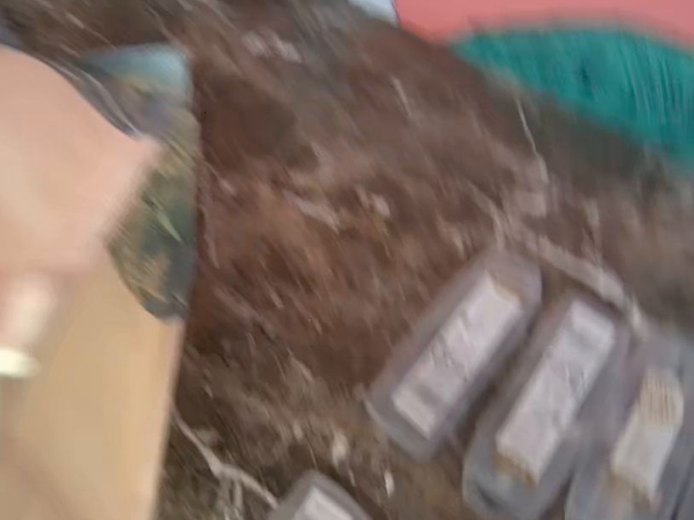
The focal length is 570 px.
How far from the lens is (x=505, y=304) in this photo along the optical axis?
0.399 metres

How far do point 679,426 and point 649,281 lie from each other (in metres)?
0.094

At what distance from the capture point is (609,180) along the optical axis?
0.477m

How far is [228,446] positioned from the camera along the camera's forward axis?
314 millimetres

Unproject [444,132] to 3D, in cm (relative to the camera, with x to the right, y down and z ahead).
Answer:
(6.7, -8.9, 46.9)

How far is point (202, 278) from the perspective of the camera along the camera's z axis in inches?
14.20

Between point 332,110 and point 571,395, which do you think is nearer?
point 571,395

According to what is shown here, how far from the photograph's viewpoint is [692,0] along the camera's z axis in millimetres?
439

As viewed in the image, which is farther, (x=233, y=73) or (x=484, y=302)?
(x=233, y=73)

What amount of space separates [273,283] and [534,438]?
17.0 centimetres

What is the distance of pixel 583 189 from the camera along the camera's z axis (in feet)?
1.533

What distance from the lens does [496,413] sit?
0.359 meters

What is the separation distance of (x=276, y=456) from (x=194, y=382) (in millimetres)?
62

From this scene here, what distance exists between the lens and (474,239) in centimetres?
42.2

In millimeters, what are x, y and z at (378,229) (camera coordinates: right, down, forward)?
(17, -19, 410)

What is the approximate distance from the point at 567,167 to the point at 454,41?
13.4 centimetres

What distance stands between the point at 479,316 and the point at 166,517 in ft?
0.731

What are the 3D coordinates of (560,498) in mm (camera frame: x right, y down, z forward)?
(109, 121, 343)

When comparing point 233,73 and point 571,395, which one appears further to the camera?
point 233,73

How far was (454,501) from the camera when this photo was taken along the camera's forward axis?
0.330 metres

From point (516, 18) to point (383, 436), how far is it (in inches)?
12.44
